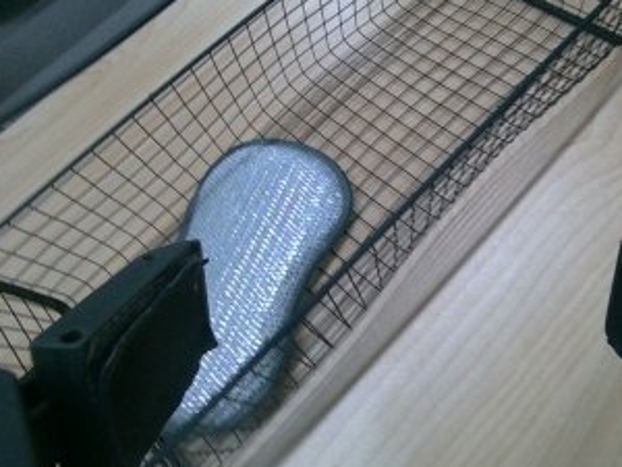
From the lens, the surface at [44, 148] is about 37 centimetres away.
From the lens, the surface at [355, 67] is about 32 centimetres away.
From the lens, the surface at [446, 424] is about 21 centimetres away.
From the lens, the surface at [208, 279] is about 25 centimetres away.
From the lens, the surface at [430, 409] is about 22 centimetres away.
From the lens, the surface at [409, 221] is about 26 centimetres away.
